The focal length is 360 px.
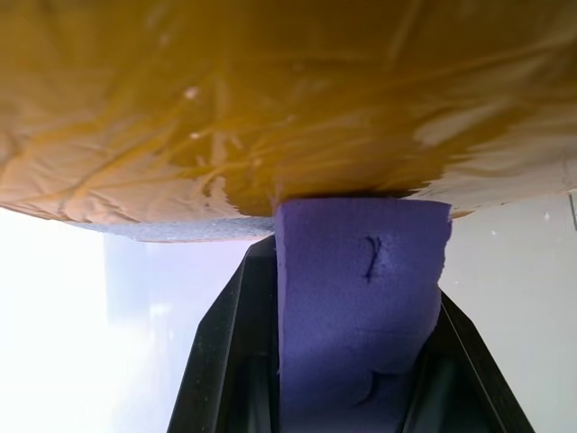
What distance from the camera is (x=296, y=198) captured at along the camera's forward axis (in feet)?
0.210

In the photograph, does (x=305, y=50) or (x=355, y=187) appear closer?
(x=305, y=50)

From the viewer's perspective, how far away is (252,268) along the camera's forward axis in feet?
0.251

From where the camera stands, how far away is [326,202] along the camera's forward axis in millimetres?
60

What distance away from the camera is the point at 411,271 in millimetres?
61

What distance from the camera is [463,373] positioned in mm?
61

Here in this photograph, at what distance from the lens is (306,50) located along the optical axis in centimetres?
3.8

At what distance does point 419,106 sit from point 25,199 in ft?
0.253

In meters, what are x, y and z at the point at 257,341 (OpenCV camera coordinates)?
(-0.005, 0.022, 0.063)

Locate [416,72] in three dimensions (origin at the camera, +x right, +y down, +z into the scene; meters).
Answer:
(0.015, -0.017, 0.041)

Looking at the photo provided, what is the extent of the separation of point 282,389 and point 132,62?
2.21 inches

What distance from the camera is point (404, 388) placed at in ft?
0.216

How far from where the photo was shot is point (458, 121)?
5.0 cm

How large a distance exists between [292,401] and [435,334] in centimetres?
3.0

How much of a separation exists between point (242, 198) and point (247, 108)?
0.077 feet

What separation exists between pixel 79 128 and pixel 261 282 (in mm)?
42

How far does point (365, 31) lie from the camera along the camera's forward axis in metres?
0.035

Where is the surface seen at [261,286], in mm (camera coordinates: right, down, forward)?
(-6, 14, 72)

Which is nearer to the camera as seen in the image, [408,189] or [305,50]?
[305,50]

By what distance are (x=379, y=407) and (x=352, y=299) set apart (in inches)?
0.91
